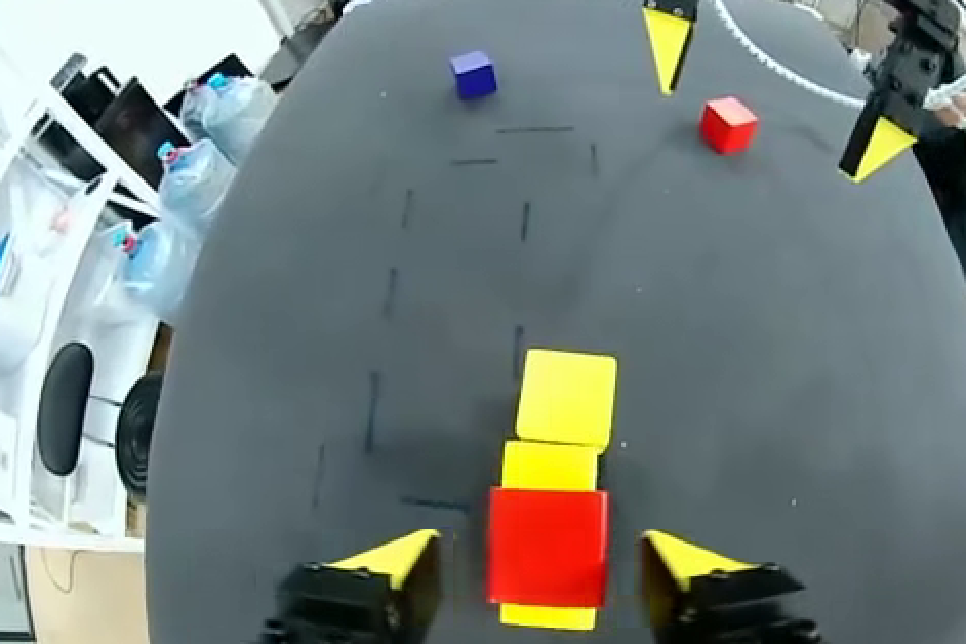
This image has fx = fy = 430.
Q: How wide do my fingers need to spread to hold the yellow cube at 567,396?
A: 3.0 centimeters
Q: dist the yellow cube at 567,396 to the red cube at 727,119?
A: 25.0 centimeters
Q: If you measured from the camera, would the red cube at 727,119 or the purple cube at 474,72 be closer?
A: the red cube
